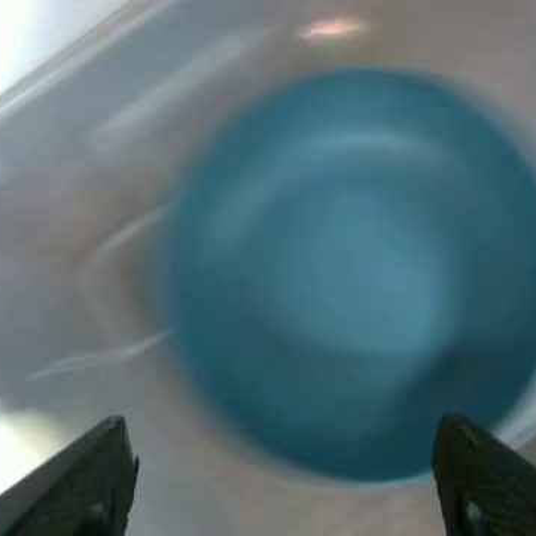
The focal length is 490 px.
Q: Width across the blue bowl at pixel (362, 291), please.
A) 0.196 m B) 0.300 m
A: A
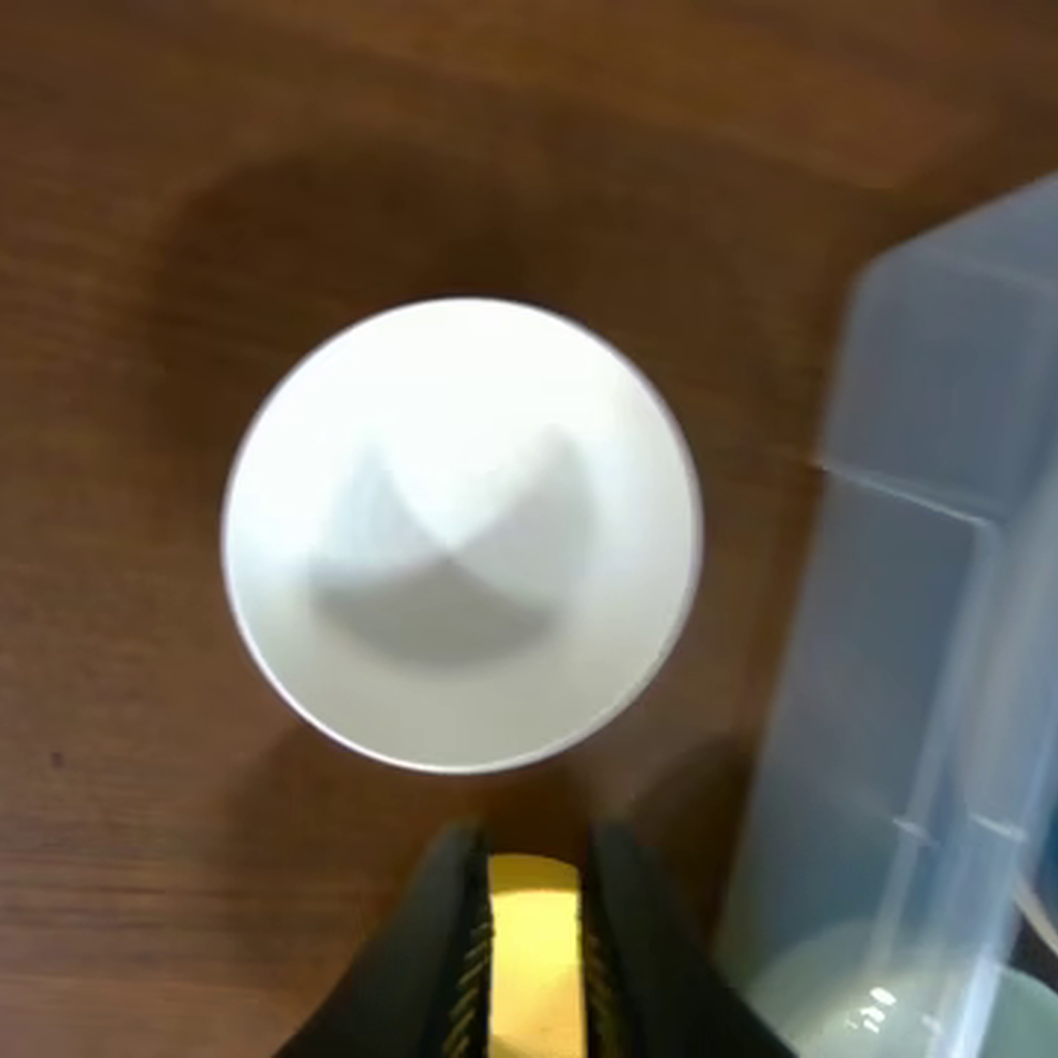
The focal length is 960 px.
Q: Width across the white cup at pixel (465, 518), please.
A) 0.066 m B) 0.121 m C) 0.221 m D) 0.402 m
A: B
